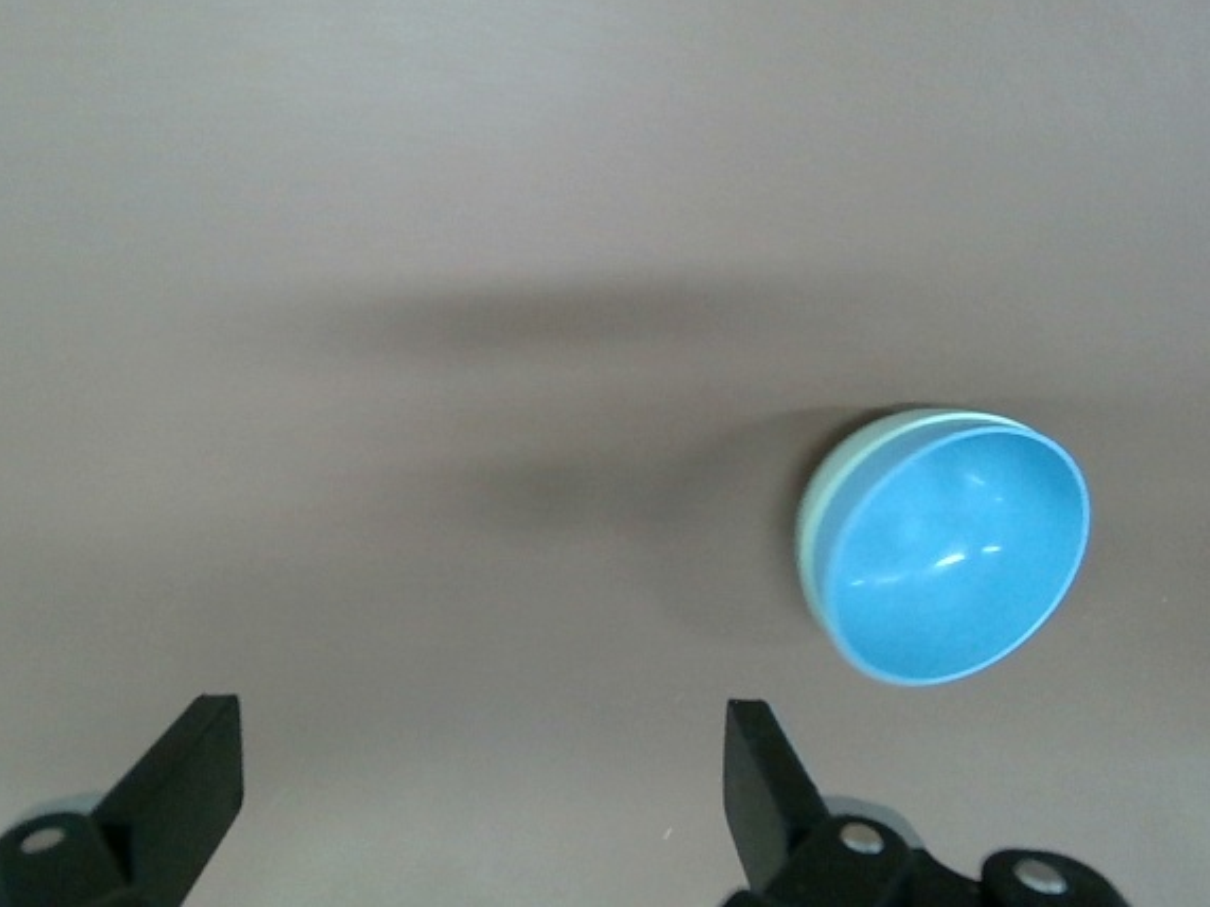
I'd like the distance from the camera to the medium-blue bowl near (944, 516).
It's roughly 42.6 cm from the lens.
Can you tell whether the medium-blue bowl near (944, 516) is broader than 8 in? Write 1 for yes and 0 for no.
0
